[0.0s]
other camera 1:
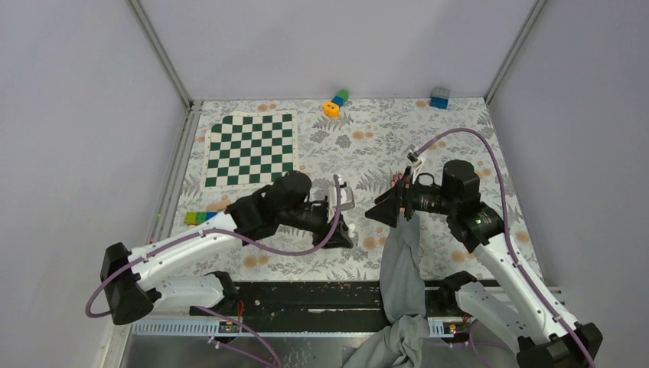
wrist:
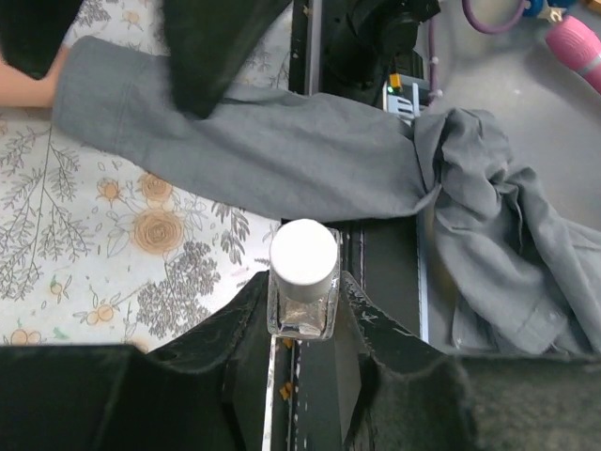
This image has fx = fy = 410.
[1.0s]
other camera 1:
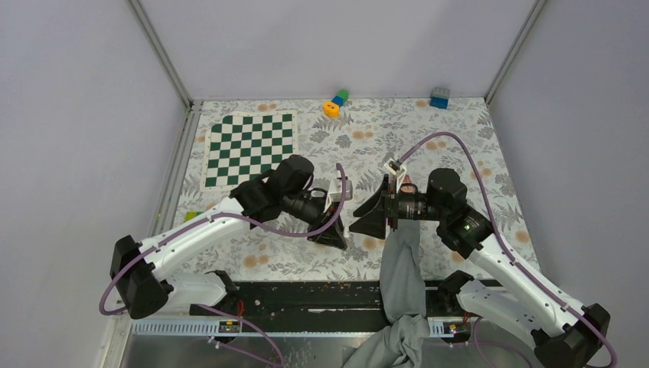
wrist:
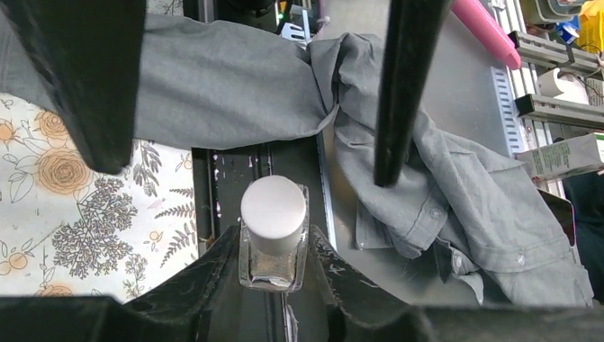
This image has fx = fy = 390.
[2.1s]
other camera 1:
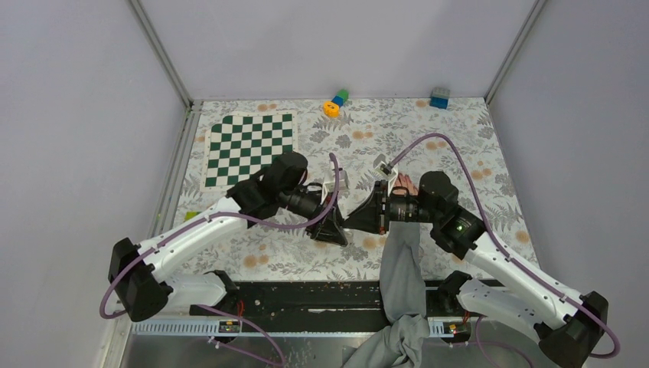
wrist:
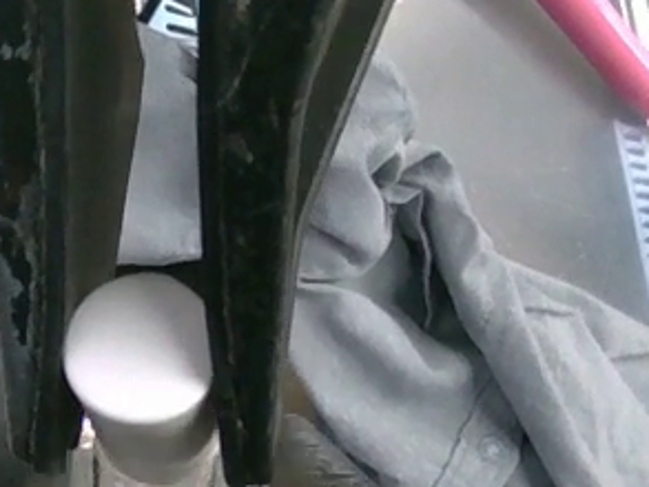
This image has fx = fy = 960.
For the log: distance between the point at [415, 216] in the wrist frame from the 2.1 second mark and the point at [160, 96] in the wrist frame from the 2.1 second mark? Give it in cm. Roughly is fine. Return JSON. {"estimate_cm": 13}
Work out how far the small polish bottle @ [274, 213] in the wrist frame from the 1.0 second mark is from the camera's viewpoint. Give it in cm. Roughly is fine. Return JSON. {"estimate_cm": 9}
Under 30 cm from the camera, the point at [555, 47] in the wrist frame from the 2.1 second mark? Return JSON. {"estimate": false}
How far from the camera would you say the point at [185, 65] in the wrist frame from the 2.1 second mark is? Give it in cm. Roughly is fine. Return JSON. {"estimate_cm": 41}
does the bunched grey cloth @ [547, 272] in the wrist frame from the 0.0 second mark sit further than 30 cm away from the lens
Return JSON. {"estimate": true}
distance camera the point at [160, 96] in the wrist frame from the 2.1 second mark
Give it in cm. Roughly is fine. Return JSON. {"estimate_cm": 40}
